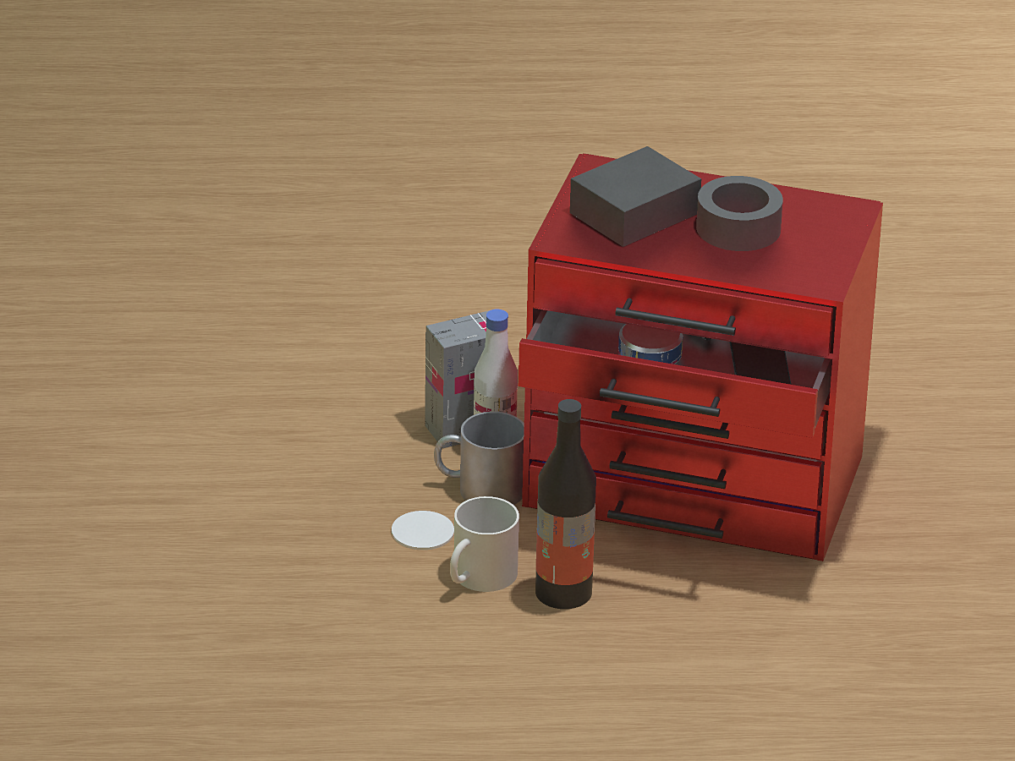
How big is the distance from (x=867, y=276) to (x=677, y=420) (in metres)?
0.320

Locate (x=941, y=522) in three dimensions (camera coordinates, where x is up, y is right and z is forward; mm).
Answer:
(-195, 594, 5513)

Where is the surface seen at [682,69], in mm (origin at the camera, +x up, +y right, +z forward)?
(504, 283, 6535)

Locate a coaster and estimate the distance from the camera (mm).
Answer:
(422, 530), 5470 mm

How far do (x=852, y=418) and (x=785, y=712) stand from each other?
0.497 meters

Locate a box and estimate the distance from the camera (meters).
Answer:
[634, 195], 5.305 meters

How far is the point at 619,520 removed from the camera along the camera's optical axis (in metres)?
5.478

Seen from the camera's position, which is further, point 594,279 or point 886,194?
point 886,194

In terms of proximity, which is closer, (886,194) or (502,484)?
(502,484)

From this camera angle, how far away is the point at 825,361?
5.276 meters

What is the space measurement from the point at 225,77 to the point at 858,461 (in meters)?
1.423

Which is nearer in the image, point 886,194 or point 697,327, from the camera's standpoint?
point 697,327

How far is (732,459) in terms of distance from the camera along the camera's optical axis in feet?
17.622

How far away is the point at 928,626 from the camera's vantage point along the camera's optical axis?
5.319 m

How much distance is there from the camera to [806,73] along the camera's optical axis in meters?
6.531

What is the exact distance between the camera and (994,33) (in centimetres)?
665.5

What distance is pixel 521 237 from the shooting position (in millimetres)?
6103

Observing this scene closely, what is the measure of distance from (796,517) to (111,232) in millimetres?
1274

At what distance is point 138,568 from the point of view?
539.4 cm
